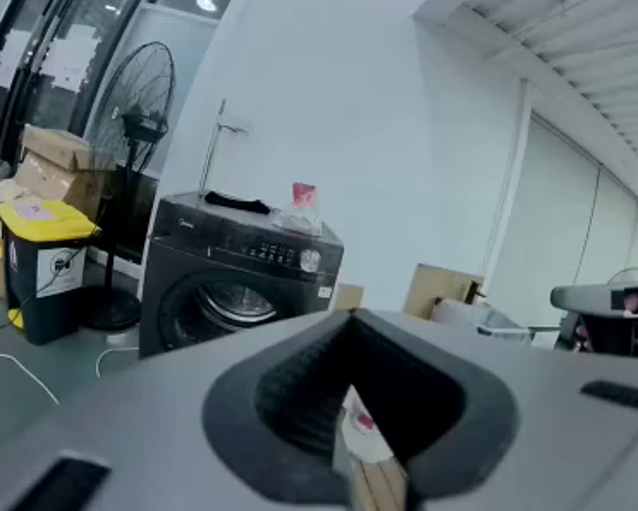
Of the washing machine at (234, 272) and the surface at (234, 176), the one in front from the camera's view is the washing machine at (234, 272).
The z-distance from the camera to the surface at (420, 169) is 153 centimeters.
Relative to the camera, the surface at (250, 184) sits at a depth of 142 centimeters.
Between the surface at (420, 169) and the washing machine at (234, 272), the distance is 132 centimeters.
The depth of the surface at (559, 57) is 119 centimeters.
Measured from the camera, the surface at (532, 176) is 186 centimeters away.
